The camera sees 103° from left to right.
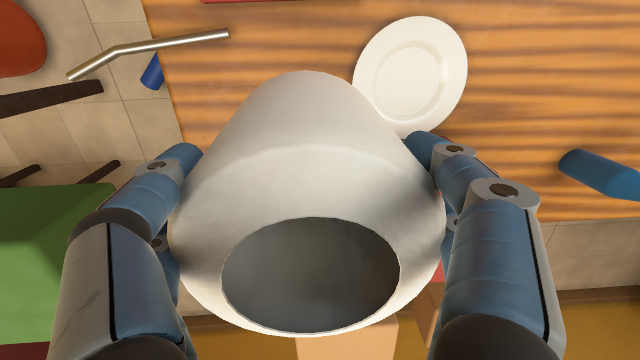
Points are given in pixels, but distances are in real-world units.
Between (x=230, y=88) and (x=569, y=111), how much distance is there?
2.419 feet

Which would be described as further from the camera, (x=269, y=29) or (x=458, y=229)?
(x=269, y=29)

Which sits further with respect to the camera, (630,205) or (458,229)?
(630,205)

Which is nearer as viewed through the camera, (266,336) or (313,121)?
(313,121)

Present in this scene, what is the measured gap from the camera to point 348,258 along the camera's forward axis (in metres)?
0.20

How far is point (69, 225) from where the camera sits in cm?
40.2

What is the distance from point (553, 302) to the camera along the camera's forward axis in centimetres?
4.5

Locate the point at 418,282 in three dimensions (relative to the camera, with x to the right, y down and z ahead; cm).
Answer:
(4.9, 5.1, 12.7)

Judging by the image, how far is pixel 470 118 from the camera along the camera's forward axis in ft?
1.87

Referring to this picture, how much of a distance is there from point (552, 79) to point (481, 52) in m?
0.18

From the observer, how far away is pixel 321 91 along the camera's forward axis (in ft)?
0.47

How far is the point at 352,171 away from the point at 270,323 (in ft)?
0.40

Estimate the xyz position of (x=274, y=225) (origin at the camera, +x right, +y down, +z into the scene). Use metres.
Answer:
(-0.041, 0.041, 0.234)

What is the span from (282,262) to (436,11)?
51.8cm

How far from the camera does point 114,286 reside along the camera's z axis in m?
0.05

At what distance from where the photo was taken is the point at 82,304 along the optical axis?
47 millimetres

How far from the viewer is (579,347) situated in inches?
70.21

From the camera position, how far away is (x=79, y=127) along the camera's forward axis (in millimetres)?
1301

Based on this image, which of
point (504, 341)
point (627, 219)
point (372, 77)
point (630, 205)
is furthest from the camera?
point (627, 219)

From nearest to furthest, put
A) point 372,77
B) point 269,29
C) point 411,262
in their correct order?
1. point 411,262
2. point 269,29
3. point 372,77

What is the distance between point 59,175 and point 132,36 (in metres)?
0.91

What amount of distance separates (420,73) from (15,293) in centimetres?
76.8

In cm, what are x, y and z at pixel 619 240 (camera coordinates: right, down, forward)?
(218.1, 44.0, 187.8)
